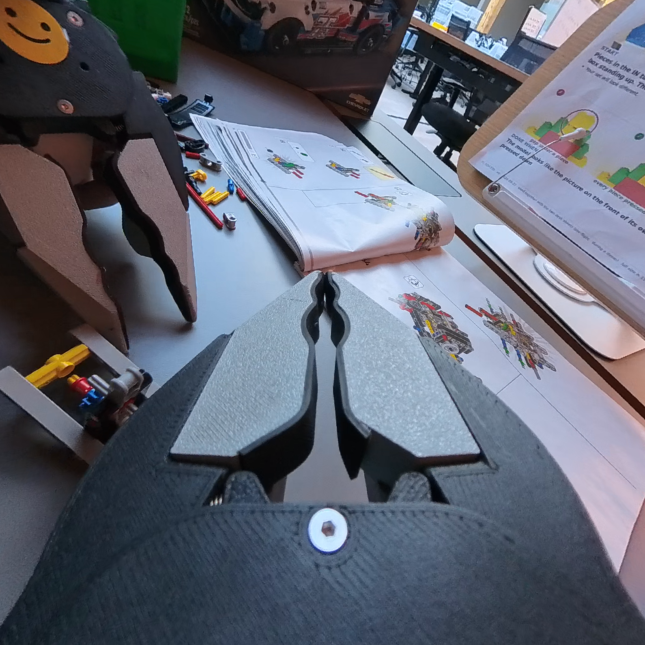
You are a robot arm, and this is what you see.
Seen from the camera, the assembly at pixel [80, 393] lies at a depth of 150 mm.
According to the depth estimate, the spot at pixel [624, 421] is 269 mm from the camera.
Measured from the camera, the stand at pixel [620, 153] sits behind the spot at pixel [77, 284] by 141 mm.
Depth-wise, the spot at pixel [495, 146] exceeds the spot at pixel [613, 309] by 63 mm.
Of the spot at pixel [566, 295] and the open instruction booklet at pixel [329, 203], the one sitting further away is the spot at pixel [566, 295].
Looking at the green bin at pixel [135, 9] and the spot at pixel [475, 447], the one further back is the green bin at pixel [135, 9].
